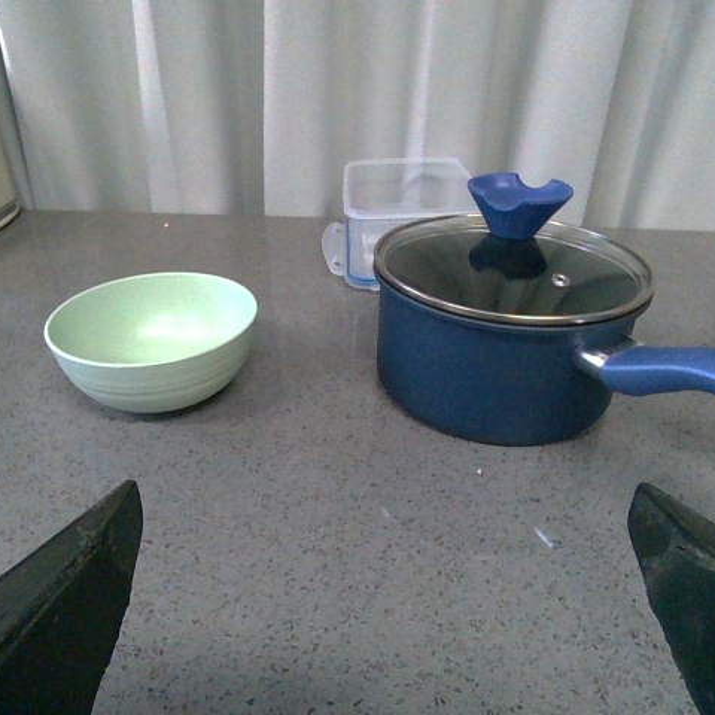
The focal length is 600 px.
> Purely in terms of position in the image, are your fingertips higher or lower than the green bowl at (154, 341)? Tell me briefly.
The fingertips are lower in the image.
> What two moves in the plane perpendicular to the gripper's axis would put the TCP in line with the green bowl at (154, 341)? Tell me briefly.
Move 0.133m to the left and 0.130m down.
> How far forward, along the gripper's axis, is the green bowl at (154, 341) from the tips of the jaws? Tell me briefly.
0.303m from the fingertips.
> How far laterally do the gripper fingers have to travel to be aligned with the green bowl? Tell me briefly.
Just about 0.133m to the left.
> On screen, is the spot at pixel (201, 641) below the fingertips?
Yes.
